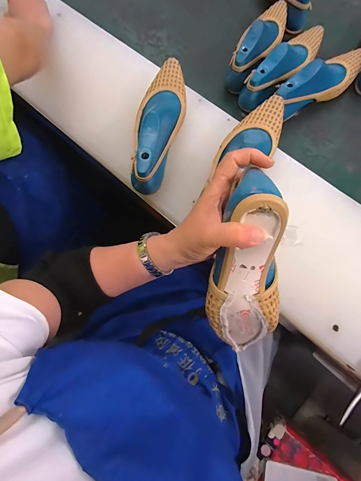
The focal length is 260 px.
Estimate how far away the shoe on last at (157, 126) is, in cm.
42.6
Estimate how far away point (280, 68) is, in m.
0.501
